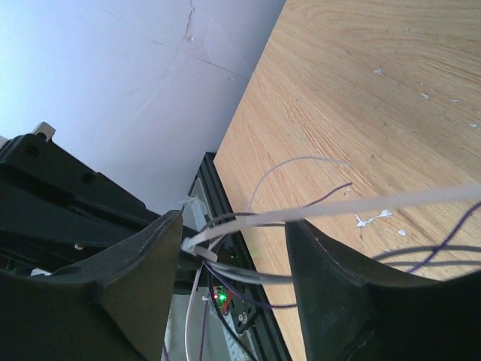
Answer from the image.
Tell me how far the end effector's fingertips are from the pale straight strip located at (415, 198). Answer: 18.9 centimeters
